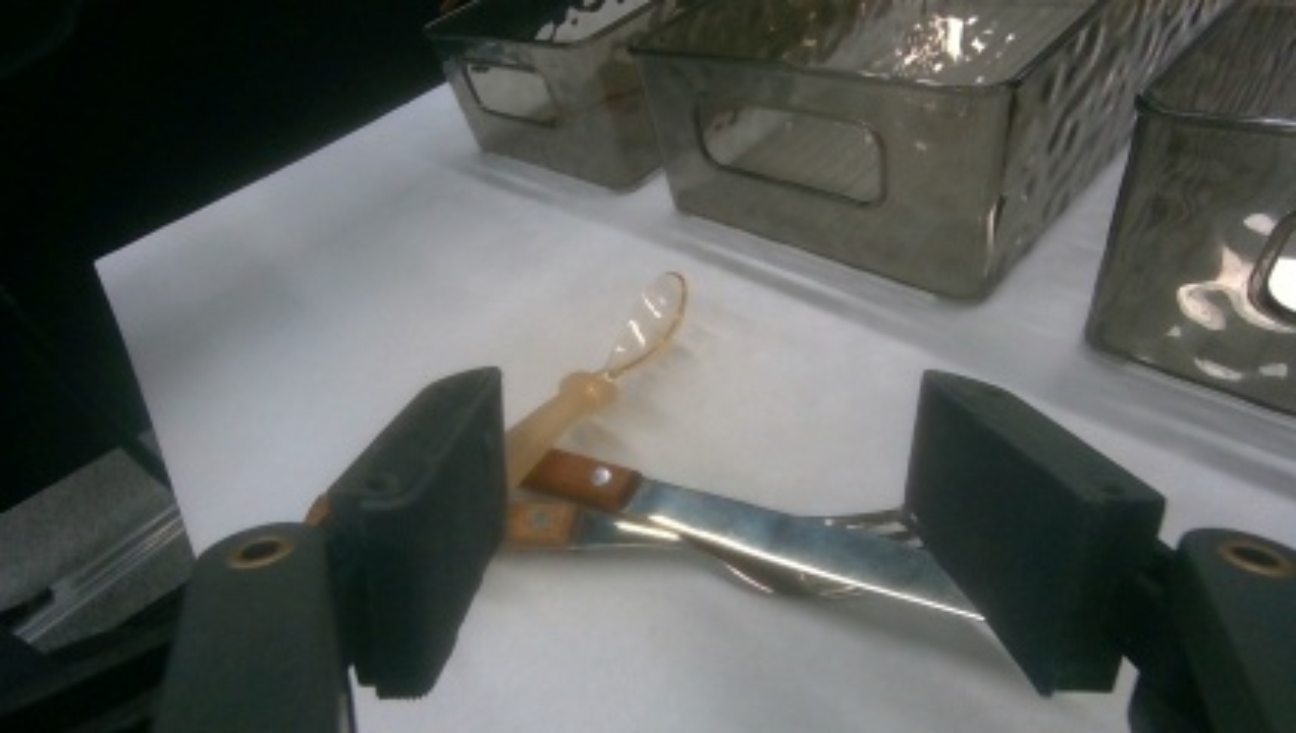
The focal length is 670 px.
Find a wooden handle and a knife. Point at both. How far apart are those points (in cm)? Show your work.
Wooden handle: pixel (570, 477), depth: about 19.9 cm
Knife: pixel (732, 526), depth: about 17.6 cm
Gap in the image plane: about 4.6 cm
Depth gap = 19.9 - 17.6 = 2.3 cm
Straight-line distance = sqrt(gap in the image plane^2 + depth gap^2) = sqrt(4.6^2 + 2.3^2) = 5.1 cm
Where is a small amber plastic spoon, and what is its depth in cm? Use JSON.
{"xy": [588, 389], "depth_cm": 21.3}
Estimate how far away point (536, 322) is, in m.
0.281
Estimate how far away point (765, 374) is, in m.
0.228
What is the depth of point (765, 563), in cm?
17.0
